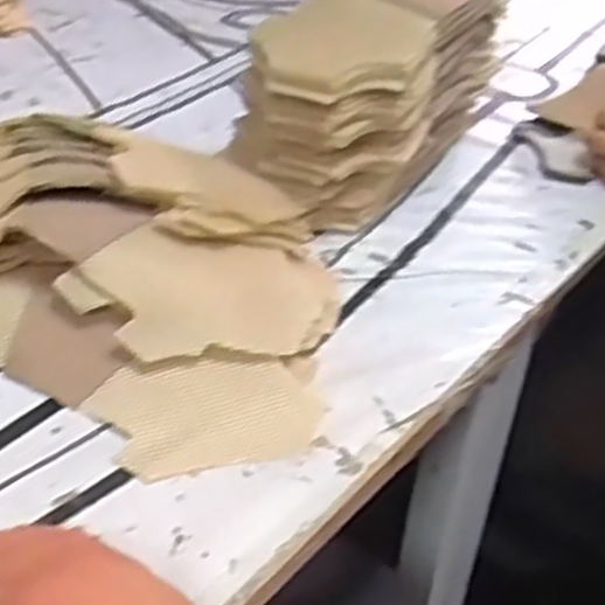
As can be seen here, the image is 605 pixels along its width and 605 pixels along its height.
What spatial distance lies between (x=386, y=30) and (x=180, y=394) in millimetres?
352

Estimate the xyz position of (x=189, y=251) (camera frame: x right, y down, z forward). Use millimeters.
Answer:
(-77, -34, 623)

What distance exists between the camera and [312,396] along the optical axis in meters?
0.613

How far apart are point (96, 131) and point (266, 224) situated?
0.144 meters

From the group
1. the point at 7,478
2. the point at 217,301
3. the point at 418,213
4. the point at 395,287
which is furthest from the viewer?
the point at 418,213

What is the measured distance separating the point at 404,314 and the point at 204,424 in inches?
7.75

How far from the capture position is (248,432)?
0.573 metres

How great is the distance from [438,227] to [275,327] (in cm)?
24.8

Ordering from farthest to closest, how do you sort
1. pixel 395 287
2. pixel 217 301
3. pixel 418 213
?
pixel 418 213 → pixel 395 287 → pixel 217 301

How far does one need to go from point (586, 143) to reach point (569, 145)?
0.060 feet

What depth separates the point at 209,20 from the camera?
128.1cm

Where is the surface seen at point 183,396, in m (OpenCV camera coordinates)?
(-0.076, 0.060, 0.580)

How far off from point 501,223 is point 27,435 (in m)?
0.457

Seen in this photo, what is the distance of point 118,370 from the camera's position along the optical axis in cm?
59.6

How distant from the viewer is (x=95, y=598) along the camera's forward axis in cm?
39.2

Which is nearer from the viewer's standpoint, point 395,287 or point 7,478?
point 7,478

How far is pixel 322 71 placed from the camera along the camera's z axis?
2.307 ft

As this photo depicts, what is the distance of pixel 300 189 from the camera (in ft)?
2.500

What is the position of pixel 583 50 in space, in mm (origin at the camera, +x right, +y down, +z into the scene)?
(340, -307, 1215)

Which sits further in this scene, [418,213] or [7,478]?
[418,213]

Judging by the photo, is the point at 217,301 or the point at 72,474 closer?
the point at 72,474

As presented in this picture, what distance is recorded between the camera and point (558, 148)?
958mm

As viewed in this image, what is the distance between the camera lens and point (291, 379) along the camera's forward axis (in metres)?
0.616
